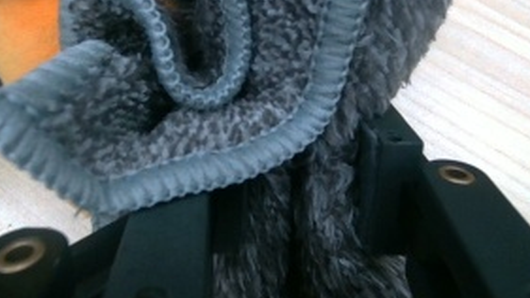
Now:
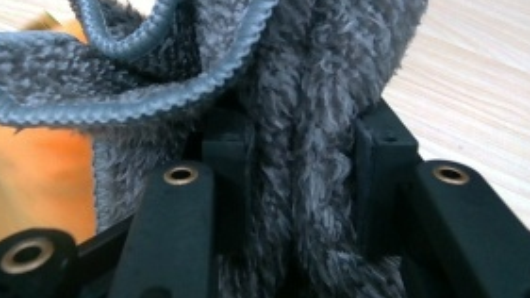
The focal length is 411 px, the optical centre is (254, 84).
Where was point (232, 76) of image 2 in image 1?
moved
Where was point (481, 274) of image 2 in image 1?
on the gripper
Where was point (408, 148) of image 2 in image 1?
on the gripper
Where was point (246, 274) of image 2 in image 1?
moved
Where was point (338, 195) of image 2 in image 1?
moved
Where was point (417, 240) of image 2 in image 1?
on the gripper
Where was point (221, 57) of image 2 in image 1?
moved
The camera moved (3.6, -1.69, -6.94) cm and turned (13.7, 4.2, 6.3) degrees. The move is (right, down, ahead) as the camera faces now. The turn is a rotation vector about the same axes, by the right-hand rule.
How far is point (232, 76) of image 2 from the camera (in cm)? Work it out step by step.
Match in image 1: it moved, so can't triangulate
Depth by eye ≈ 7.9 cm
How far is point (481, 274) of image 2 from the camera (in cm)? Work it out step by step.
Match in image 1: it moves with the camera, so can't triangulate
Depth by eye ≈ 5.0 cm
